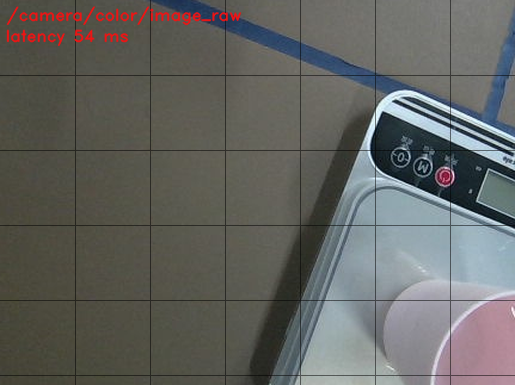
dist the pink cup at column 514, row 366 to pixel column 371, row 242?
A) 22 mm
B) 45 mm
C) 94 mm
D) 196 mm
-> C
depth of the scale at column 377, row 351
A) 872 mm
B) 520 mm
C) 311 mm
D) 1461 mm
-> C
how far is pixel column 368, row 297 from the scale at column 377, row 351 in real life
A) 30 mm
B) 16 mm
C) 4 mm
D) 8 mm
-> A
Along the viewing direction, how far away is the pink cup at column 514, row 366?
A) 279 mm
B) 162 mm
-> A
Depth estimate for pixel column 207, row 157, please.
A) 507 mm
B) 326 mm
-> B
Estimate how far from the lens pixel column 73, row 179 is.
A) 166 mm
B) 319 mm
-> B
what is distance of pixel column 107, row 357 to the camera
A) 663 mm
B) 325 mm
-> B
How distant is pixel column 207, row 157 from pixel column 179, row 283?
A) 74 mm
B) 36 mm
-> A
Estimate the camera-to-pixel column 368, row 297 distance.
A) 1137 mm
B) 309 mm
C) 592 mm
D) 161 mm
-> B
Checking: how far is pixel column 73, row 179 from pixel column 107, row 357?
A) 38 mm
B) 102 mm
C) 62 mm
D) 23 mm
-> B
